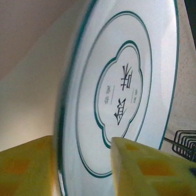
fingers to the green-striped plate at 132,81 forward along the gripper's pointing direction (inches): 4.3
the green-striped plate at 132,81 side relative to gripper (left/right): right
